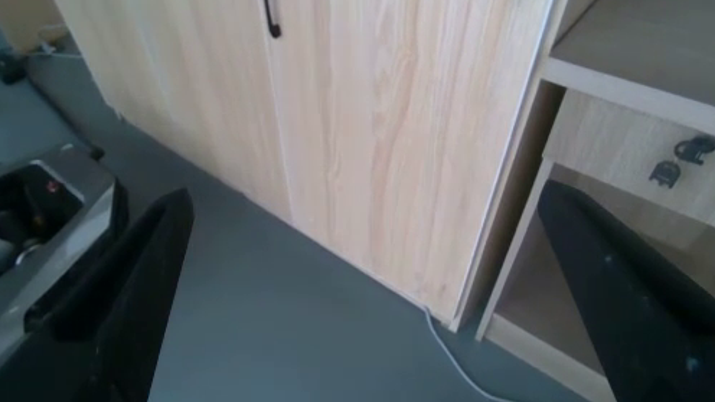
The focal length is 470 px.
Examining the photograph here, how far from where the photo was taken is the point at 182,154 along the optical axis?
47.88 inches

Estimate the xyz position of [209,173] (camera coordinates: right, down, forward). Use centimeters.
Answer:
(-39.6, -7.3, 125.7)

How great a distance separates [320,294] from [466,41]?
0.658 metres

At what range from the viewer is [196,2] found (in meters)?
0.804

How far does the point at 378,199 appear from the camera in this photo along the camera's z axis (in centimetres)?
85.4

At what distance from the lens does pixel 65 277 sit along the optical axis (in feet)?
2.908

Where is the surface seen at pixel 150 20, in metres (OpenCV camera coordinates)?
(-0.405, -0.353, 0.919)

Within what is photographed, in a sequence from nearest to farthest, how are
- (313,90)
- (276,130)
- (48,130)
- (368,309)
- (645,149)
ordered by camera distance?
1. (645,149)
2. (313,90)
3. (276,130)
4. (368,309)
5. (48,130)

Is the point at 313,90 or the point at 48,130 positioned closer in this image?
the point at 313,90

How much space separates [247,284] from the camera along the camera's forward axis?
106.7cm

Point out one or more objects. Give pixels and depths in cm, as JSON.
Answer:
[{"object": "grey floor", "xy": [290, 342], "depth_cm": 99.0}, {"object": "cabinet", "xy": [392, 82], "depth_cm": 67.3}]

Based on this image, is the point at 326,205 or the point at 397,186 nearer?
the point at 397,186

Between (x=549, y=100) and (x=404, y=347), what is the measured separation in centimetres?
59.1

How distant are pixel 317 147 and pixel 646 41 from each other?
19.62 inches

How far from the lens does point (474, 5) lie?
546 mm

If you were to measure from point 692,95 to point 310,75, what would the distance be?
1.592 feet

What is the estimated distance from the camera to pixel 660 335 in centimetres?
8.8

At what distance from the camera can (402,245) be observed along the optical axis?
0.897m
